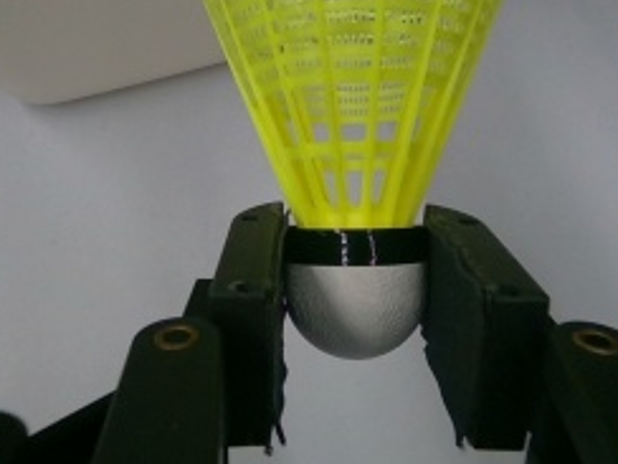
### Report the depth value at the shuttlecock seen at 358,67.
The z-distance from the camera to the shuttlecock seen at 358,67 is 87 millimetres.

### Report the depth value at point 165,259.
The z-distance from the camera to point 165,259 is 240 millimetres.

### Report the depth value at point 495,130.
The z-distance from the camera to point 495,130 is 258 millimetres.

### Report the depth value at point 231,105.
The z-distance from the camera to point 231,105 is 263 millimetres.

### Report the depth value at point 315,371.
The z-distance from the camera to point 315,371 is 225 millimetres.

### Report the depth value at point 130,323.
The z-distance from the camera to point 130,323 is 232 millimetres.

